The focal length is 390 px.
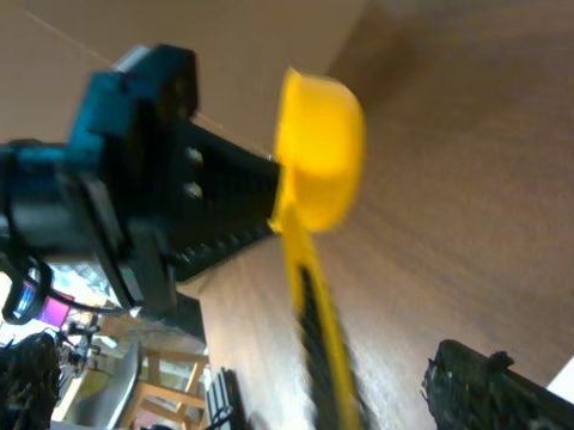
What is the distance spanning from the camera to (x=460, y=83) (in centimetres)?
48.5

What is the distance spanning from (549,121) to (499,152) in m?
0.046

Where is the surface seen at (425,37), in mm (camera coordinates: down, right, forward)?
(-264, 203, 596)

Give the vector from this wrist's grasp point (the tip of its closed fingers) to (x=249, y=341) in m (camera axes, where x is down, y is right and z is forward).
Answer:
(0.173, -0.053, 0.542)

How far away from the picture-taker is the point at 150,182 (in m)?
0.151

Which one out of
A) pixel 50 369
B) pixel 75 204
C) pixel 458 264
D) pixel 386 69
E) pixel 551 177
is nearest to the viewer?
pixel 50 369

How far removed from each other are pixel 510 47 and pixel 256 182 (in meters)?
0.402

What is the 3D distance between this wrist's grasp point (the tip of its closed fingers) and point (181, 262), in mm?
80

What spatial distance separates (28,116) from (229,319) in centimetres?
56.8

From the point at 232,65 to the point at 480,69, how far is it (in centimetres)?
50.0

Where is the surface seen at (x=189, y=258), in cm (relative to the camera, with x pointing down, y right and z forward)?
(1.9, -4.2, 16.4)

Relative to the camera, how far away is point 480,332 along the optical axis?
0.330m

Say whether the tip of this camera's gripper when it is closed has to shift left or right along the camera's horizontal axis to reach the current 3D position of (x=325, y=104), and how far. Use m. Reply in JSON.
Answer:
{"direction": "right", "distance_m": 0.025}

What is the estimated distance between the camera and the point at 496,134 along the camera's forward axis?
0.407m

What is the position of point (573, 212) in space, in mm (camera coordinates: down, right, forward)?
(-2, 215, 314)

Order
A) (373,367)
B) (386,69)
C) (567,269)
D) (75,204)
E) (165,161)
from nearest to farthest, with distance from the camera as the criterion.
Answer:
(75,204), (165,161), (567,269), (373,367), (386,69)

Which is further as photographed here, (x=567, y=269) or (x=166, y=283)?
(x=567, y=269)

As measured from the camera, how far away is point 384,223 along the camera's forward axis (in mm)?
487

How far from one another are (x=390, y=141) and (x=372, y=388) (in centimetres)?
32.1

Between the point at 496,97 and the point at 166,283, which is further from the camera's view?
the point at 496,97

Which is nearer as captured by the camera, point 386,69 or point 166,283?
point 166,283

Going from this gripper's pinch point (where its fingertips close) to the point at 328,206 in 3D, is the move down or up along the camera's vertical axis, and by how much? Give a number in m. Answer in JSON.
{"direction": "up", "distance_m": 0.038}

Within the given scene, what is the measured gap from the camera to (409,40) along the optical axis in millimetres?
629

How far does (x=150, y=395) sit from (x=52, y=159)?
166.1cm

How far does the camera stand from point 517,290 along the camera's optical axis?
0.321 metres

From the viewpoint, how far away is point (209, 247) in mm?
164

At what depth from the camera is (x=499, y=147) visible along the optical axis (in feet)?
1.301
